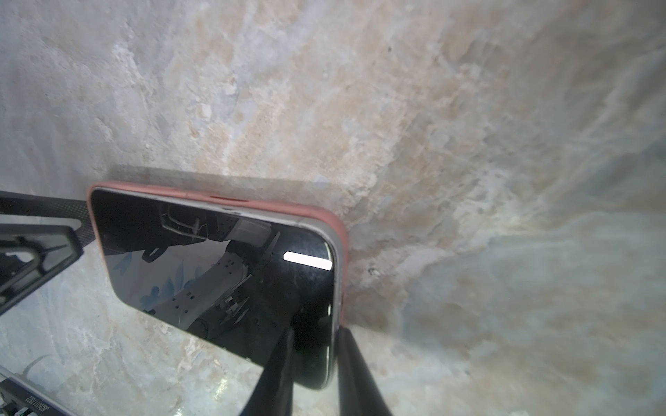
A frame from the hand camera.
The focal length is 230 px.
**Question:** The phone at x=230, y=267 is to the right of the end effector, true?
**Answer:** No.

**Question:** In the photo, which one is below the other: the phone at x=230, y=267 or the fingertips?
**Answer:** The fingertips.

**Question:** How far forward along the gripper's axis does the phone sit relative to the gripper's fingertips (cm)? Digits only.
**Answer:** 1.9

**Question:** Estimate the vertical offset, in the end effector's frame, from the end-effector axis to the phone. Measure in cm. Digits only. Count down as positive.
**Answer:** -2.0

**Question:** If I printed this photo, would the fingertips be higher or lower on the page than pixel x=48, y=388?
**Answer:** Higher.

